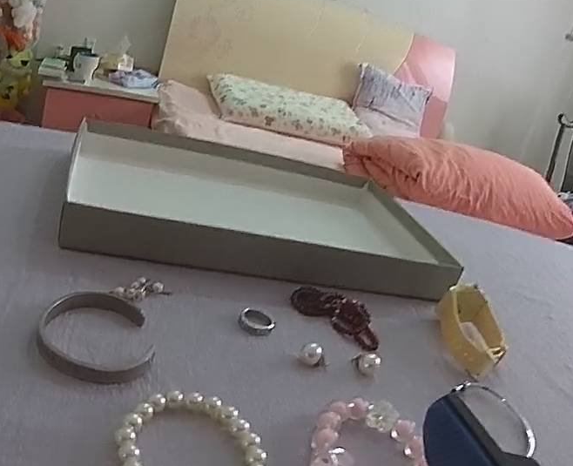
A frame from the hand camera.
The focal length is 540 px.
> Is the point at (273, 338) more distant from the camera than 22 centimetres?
Yes
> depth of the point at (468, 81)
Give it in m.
Estimated at 2.864 metres.
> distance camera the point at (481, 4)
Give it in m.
Around 2.679 metres.
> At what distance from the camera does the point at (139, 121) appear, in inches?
81.1 inches.
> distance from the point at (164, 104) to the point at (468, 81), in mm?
That's roughly 1782 millimetres.
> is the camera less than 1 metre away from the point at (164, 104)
No
